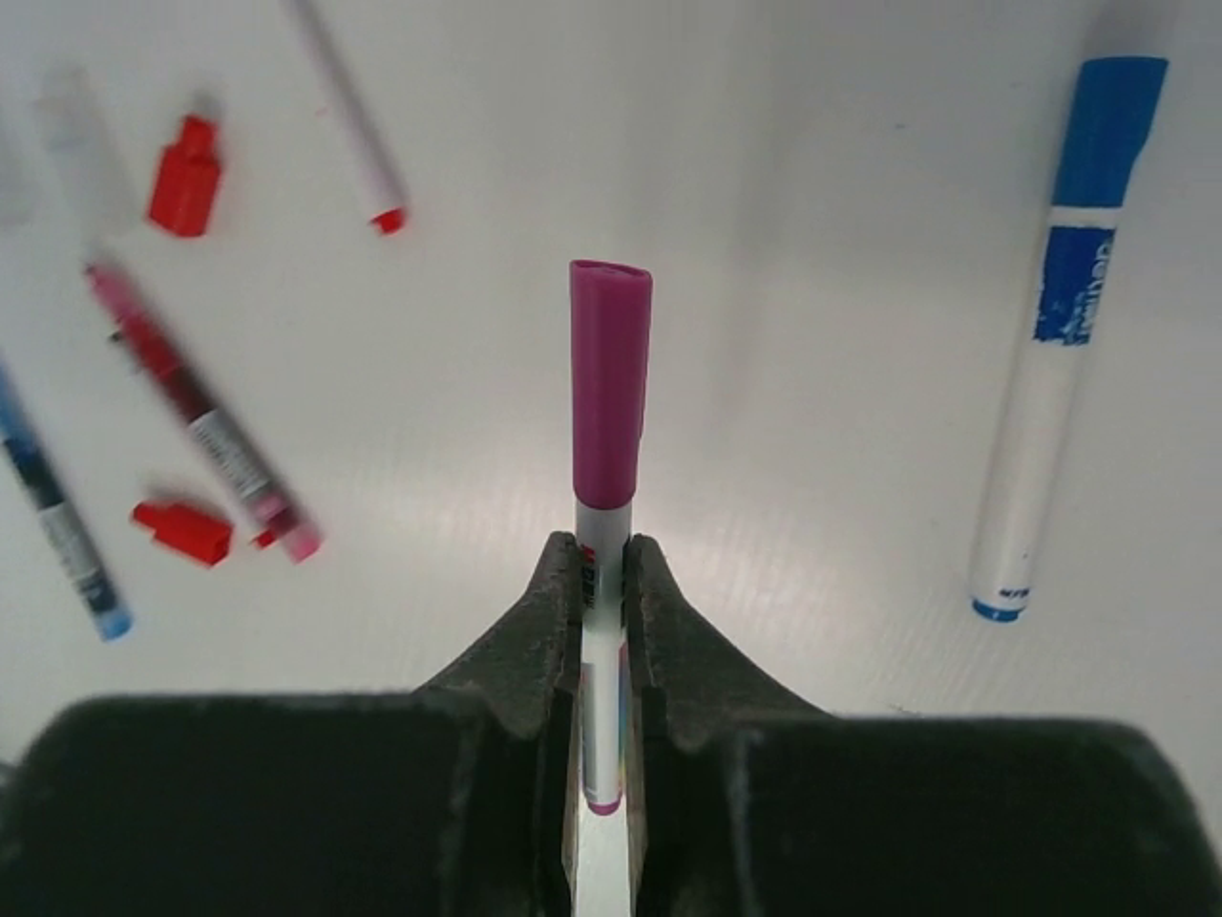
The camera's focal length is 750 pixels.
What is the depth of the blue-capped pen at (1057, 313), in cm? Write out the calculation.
Actual size ≈ 14.4 cm
Edges: (979, 613), (1126, 53)
Size in the image = √((1126 − 979)² + (613 − 53)²) = 579 px
Distance = focal length × actual size ÷ size in the image = 750 × 14.4 ÷ 579 = 18.7 cm
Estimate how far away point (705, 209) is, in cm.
19.9
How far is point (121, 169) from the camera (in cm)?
22.7
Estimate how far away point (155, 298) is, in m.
0.241
